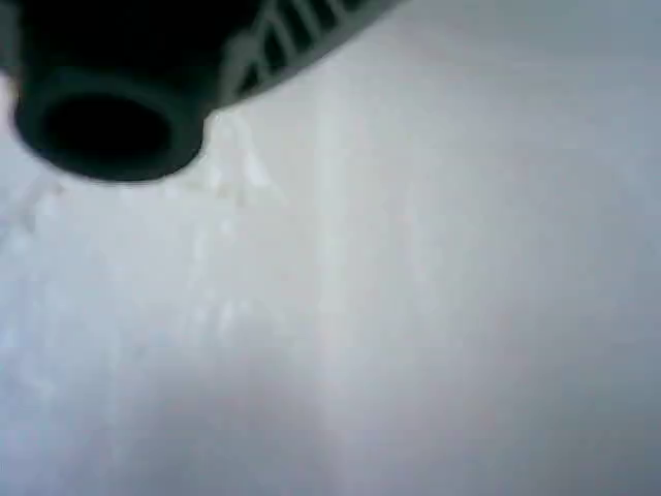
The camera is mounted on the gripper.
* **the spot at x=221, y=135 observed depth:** 17.8 centimeters
